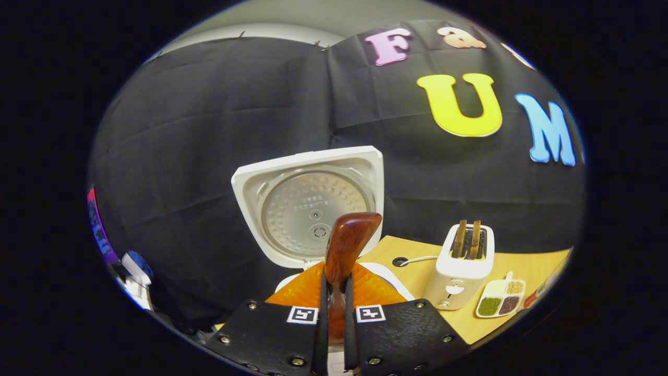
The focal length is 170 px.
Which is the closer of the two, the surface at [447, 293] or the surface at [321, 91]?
The surface at [447, 293]

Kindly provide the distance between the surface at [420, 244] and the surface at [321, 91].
104.3 cm

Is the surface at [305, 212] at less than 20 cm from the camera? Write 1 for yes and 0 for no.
0

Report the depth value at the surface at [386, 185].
76.6 cm

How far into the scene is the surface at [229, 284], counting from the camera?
68.7 cm

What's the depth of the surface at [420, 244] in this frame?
55.2 cm

